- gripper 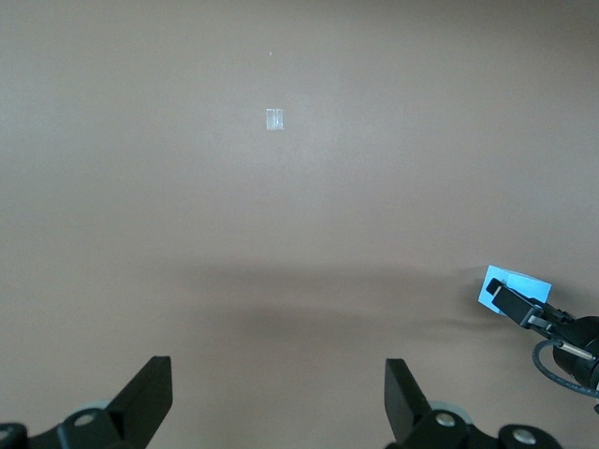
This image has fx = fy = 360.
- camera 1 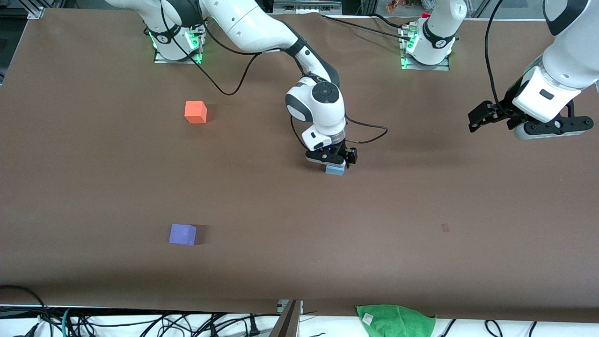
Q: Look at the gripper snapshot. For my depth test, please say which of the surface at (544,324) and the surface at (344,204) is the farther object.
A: The surface at (344,204)
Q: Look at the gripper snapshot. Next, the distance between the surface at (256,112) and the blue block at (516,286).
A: 17.5 inches
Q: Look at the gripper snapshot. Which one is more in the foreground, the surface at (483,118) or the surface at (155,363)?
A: The surface at (155,363)
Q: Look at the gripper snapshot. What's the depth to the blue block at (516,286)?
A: 19.9 inches
